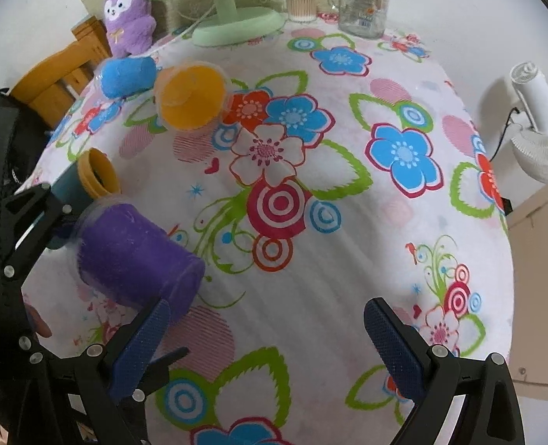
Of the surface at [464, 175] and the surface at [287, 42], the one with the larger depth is the surface at [287, 42].
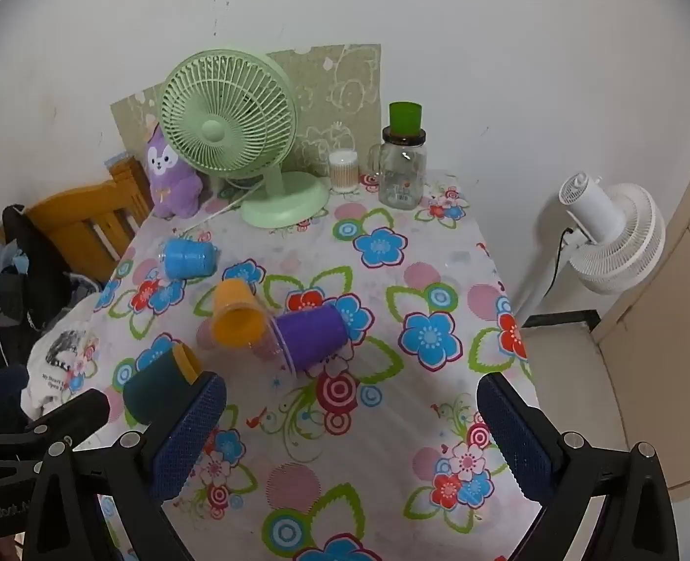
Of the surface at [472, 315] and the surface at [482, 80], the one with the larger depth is the surface at [482, 80].
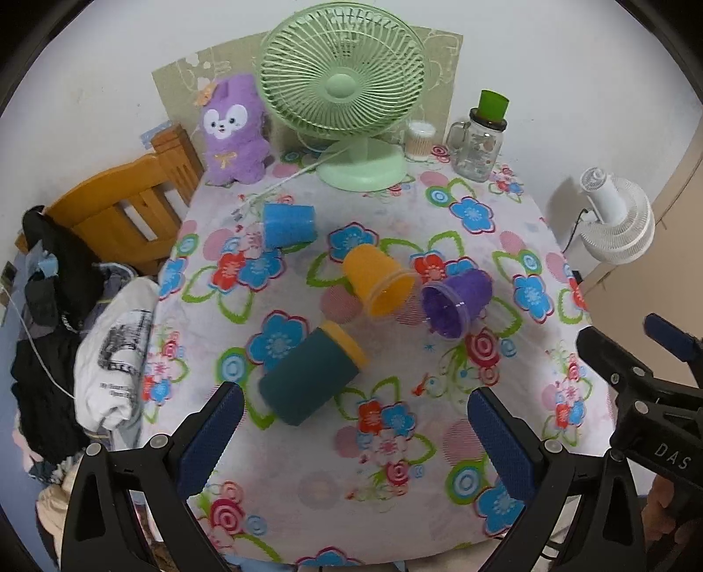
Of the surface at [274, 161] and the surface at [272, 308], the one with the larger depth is the surface at [274, 161].
